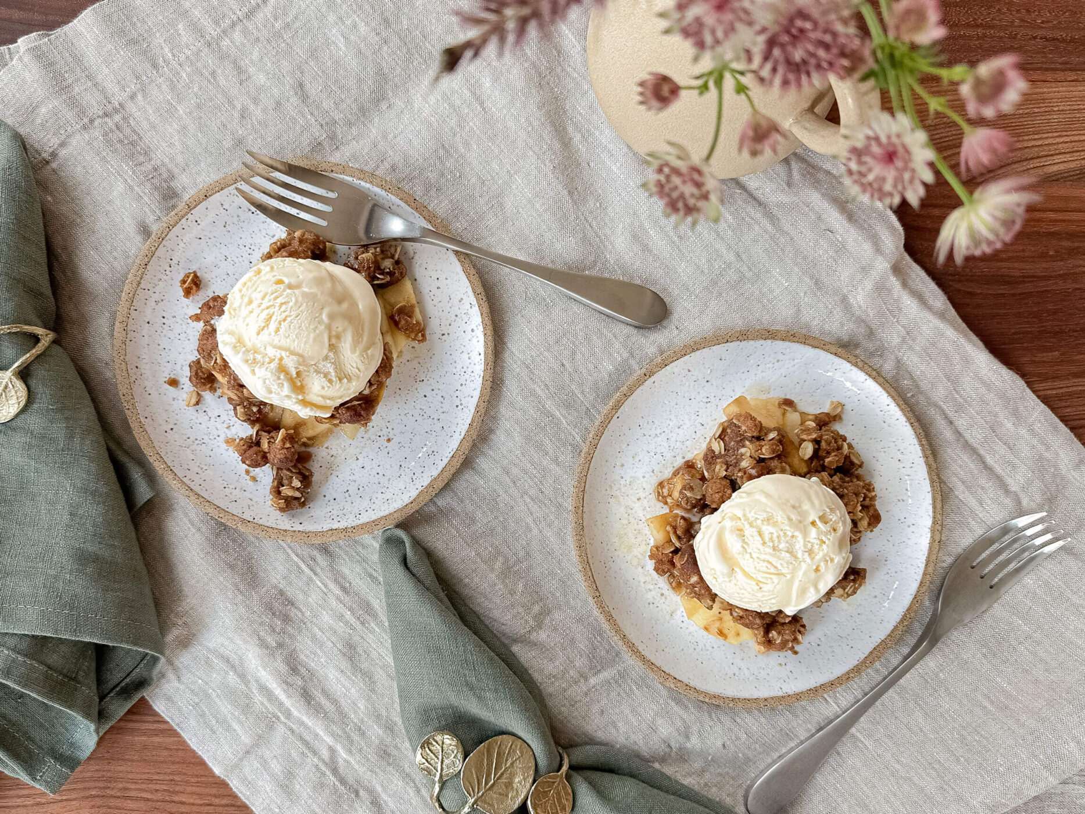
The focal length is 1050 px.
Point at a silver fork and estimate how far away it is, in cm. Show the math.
Pixel: (384, 225)
Edges: (247, 179), (664, 313)
Size in pixels = √((664 - 247)² + (313 - 179)²) = 438 px
Real size ≈ 18.7 cm
Distance = focal length × real size / size in pixels = 1050 × 18.7 / 438 = 44.8 cm
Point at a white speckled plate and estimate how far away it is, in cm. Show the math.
Pixel: (343, 464)
Edges: (118, 314), (473, 434)
Size in pixels = √((473 - 118)² + (434 - 314)²) = 375 px
Real size ≈ 16.6 cm
Distance = focal length × real size / size in pixels = 1050 × 16.6 / 375 = 46.5 cm
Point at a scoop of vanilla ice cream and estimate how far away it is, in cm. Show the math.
Pixel: (303, 334)
Edges: (227, 309), (379, 359)
Size in pixels = √((379 - 227)² + (359 - 309)²) = 160 px
Real size ≈ 6.5 cm
Distance = focal length × real size / size in pixels = 1050 × 6.5 / 160 = 42.7 cm
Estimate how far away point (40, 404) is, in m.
0.448
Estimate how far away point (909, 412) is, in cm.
45.5
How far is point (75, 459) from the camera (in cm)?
45.2
